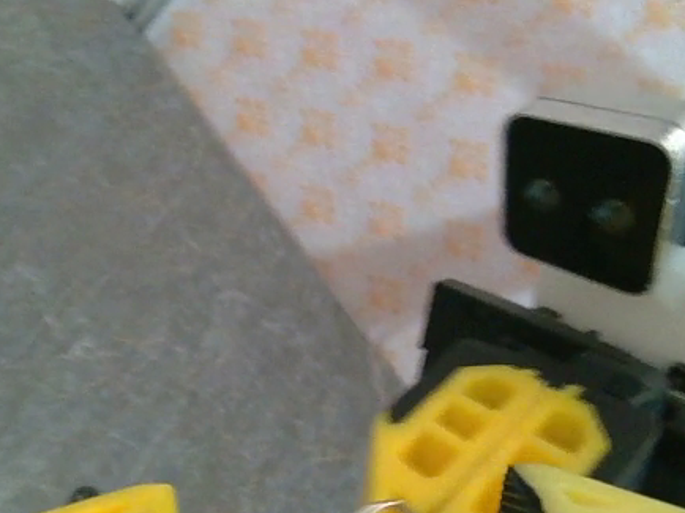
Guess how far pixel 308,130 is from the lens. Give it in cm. 77.5 cm
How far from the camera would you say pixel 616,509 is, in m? 0.070 m
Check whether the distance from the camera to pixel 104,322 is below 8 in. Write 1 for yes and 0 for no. 0
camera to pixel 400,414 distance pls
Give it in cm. 14.4 cm
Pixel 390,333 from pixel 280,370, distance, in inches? 9.1 in
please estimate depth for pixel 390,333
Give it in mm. 803 mm
